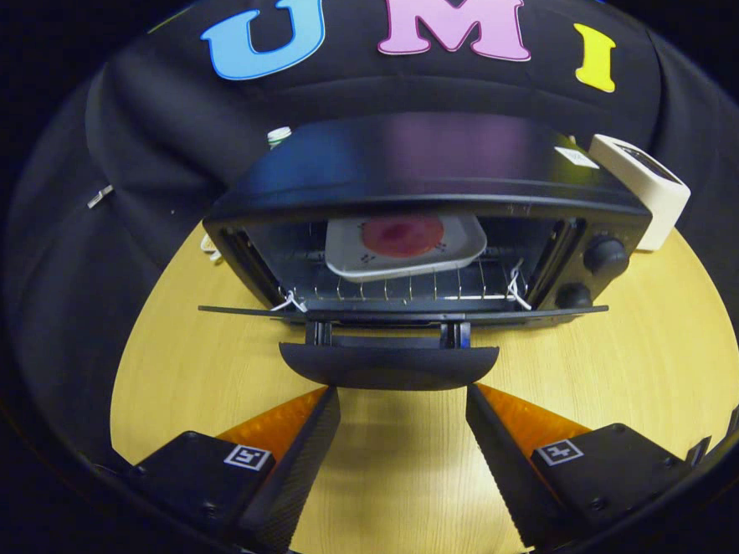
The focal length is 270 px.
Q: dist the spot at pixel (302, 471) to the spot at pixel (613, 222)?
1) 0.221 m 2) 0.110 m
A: 1) 0.221 m
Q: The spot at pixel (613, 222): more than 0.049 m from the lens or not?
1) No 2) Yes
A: 2) Yes
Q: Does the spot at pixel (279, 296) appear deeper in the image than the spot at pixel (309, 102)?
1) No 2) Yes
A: 1) No
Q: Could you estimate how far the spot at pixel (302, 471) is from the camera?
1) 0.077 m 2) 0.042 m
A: 1) 0.077 m
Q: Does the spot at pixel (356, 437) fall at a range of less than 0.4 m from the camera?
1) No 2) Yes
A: 2) Yes
